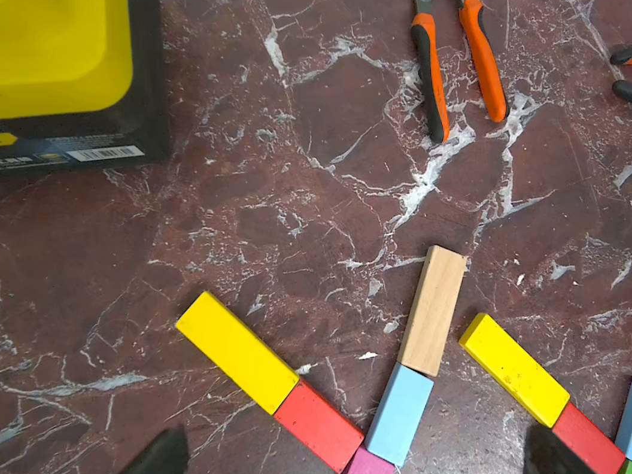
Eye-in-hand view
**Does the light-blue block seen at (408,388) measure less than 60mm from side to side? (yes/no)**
yes

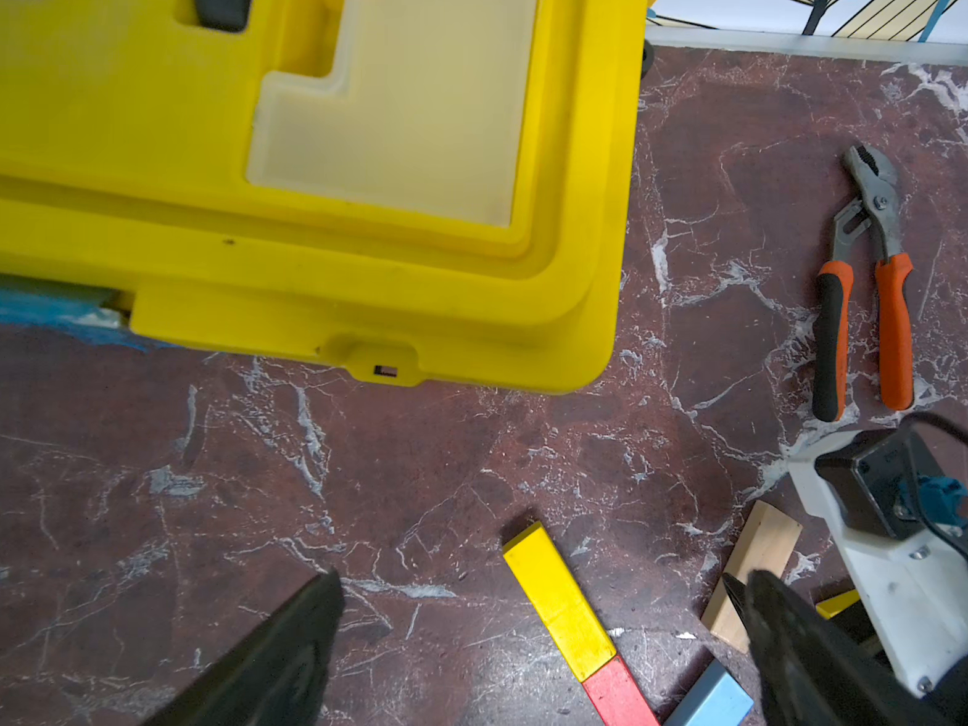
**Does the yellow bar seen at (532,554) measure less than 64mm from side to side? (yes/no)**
yes

